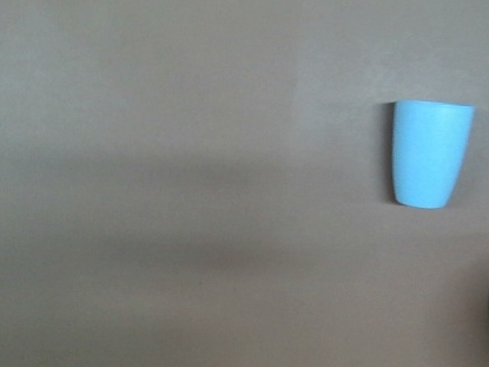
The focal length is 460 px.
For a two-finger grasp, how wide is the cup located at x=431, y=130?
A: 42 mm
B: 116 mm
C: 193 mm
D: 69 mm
D

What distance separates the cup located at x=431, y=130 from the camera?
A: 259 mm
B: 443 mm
B

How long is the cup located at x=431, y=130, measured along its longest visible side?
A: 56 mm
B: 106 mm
B

